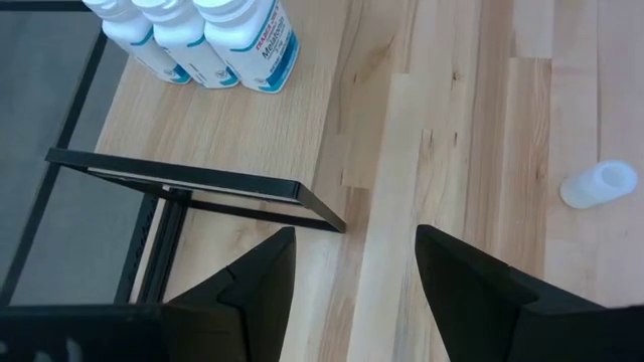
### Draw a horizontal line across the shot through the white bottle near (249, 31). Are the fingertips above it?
No.

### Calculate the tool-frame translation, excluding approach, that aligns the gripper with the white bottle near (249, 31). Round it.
It's 6 centimeters left and 8 centimeters up.

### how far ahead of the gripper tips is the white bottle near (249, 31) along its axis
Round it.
12 centimeters.

